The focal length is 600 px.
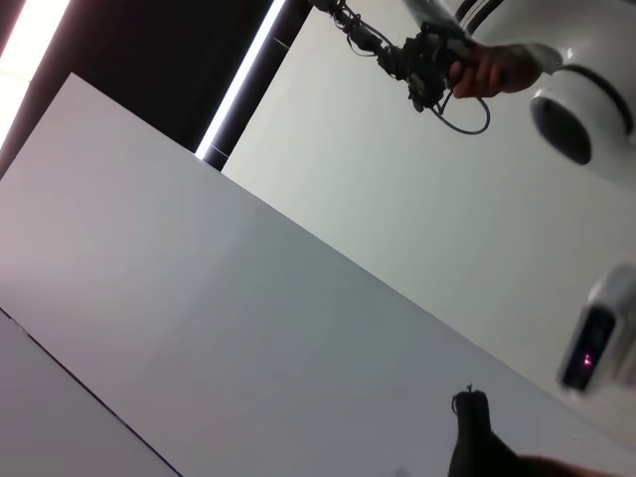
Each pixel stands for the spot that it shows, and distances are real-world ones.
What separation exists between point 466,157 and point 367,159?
36.8cm

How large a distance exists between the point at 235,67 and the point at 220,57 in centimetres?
10.3

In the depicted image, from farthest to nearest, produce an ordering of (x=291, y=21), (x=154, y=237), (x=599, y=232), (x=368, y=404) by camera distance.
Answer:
(x=291, y=21) > (x=599, y=232) > (x=154, y=237) > (x=368, y=404)

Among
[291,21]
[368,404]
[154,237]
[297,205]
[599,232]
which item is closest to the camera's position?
[368,404]

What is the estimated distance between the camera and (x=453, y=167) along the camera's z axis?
2.123 meters

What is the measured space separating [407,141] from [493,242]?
19.25 inches

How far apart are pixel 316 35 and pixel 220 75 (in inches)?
34.29

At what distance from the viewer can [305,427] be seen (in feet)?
2.533

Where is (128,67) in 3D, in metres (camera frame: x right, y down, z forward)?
(-0.868, -0.829, 2.900)

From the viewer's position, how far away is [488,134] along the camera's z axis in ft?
6.861

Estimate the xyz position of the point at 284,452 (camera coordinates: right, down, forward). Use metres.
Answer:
(-0.034, 0.270, 0.776)

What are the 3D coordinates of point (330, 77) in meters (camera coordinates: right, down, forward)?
(0.076, -0.654, 2.412)

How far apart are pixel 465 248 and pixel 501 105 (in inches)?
20.02

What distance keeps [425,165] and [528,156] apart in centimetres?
34.3

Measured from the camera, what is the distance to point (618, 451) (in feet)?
2.141

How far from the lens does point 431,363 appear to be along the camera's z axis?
0.734 metres

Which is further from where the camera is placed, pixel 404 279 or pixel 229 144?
pixel 229 144

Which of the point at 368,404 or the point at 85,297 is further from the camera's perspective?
the point at 85,297

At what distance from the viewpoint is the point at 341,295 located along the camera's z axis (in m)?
0.782

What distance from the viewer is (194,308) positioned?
84.8 cm

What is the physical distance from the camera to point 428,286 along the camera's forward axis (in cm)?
211.6

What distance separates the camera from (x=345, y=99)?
236.7 cm
